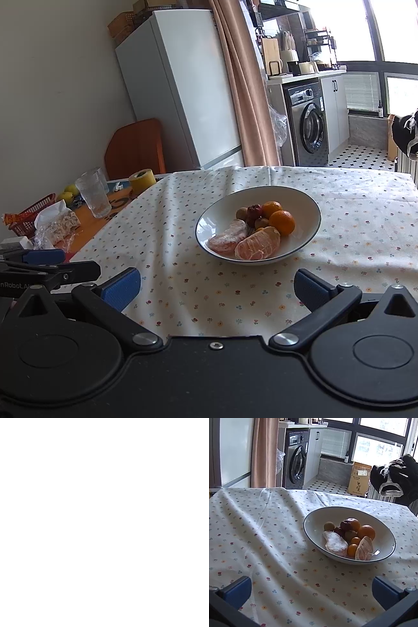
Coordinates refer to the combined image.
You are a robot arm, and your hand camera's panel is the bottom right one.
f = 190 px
Operator: The cloth-covered worktop at pixel column 264, row 556 is how far from the camera (inches)? Answer in JSON.
Robot: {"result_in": 13.5}
Operator: Find out if the point at column 388, row 482 is farther than 89 inches from the camera
Answer in JSON.
Robot: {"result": false}
Operator: how much further is the point at column 351, row 434 than the point at column 390, row 466 from the cam
I need it in inches. Answer in JSON.
Robot: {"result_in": 53.6}
Operator: The point at column 354, row 624 and the point at column 378, row 534: which one is nearer to the camera? Answer in JSON.
Robot: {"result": "point at column 354, row 624"}
Operator: the depth at the point at column 252, row 526 (inches)? Answer in JSON.
Robot: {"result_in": 16.1}
Operator: Check whether the distance from the camera to the point at column 346, row 510 is below 10 inches. Answer in JSON.
Robot: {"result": false}
